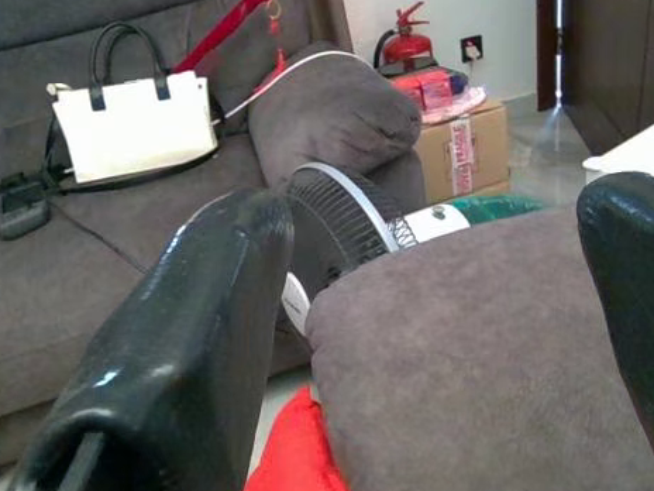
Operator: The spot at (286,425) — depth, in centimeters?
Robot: 54.0 cm
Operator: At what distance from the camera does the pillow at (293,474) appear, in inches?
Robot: 19.2 in
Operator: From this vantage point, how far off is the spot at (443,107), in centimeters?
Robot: 119.4 cm
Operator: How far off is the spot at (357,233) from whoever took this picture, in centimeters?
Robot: 69.9 cm
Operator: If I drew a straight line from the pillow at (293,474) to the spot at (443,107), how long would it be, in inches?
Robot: 35.5 in
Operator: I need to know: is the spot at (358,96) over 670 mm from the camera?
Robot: Yes
